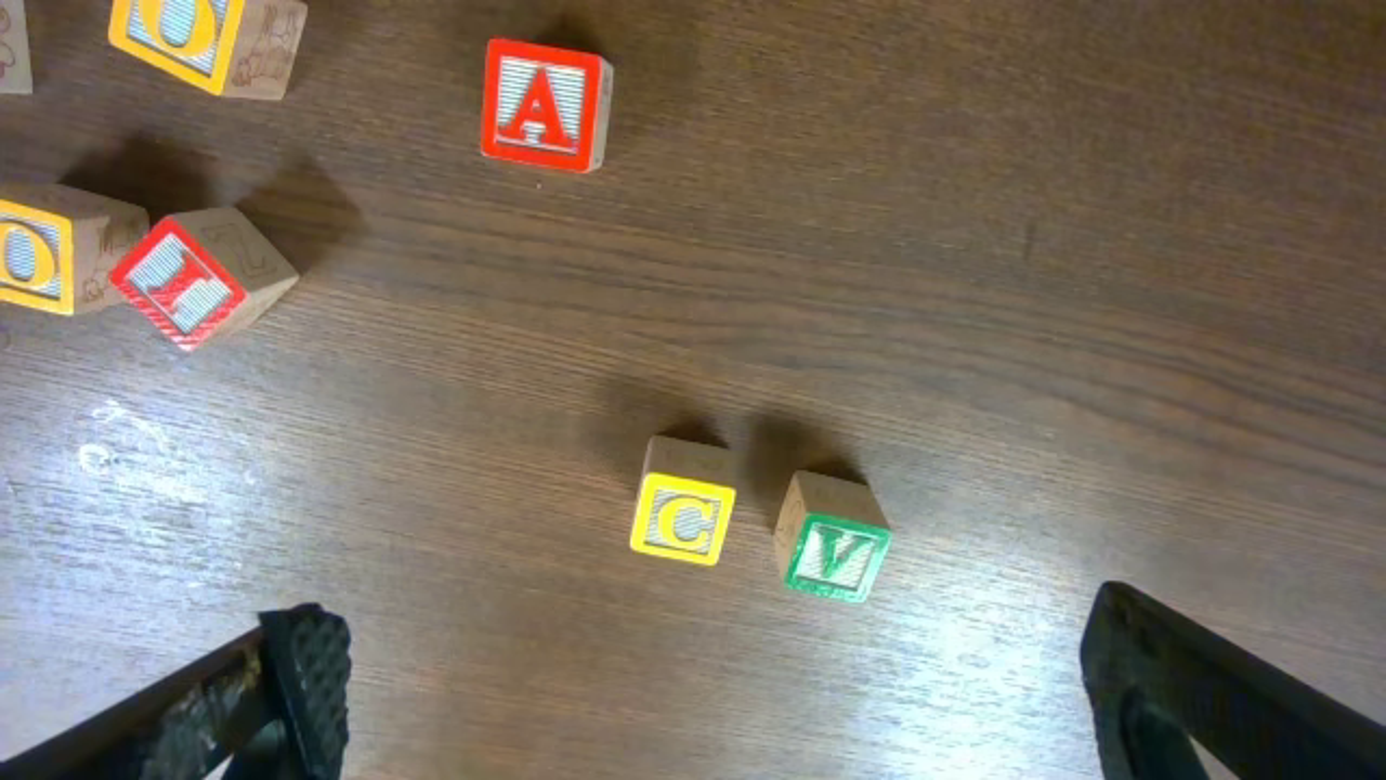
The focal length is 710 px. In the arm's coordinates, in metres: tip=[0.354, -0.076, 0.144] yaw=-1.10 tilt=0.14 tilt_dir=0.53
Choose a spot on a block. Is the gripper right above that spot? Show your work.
Block: pixel (546, 105)
Going straight down, the gripper lands at: (696, 350)
Error right in the picture ≈ -0.040 m
Error up in the picture ≈ 0.075 m
Picture right, in the arm's axes = (cos(yaw), sin(yaw)) = (cos(-1.10), sin(-1.10)) = (0.454, -0.891)
Picture up, in the arm's axes = (-sin(yaw), cos(yaw)) = (0.891, 0.454)
Move = error right × picture right + error up × picture up = -0.040 × (0.454, -0.891) + 0.075 × (0.891, 0.454) = (0.049, 0.070) m
Goal = tip + move = (0.354, -0.076) + (0.049, 0.070) = (0.403, -0.006) m
Distance to move = √(0.049² + 0.070²) = 0.085 m
Lined up (within 0.02 m)? 0.085 ≥ 0.02, so no
